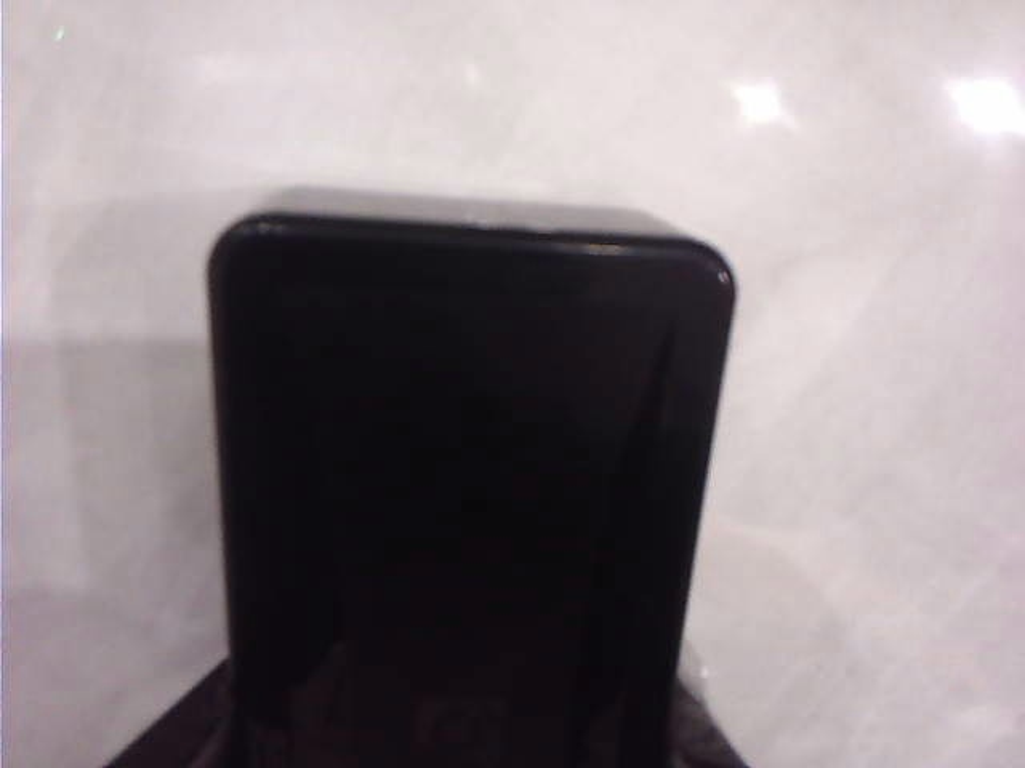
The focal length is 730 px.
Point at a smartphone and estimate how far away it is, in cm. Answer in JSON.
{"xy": [468, 408], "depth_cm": 8.2}
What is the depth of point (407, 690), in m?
0.091
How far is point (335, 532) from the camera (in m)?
0.085
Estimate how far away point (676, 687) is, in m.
0.098
